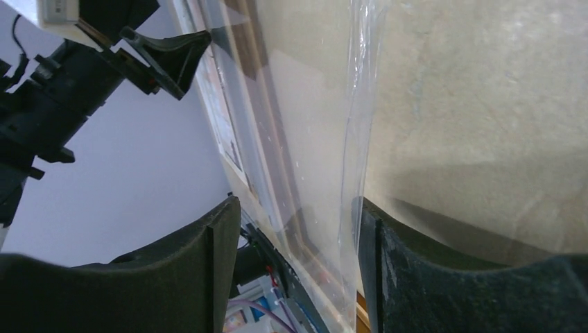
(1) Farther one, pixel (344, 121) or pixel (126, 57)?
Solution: pixel (126, 57)
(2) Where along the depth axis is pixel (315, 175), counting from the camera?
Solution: 223 millimetres
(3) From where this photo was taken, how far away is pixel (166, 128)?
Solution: 715 millimetres
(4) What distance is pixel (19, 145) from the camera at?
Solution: 272 millimetres
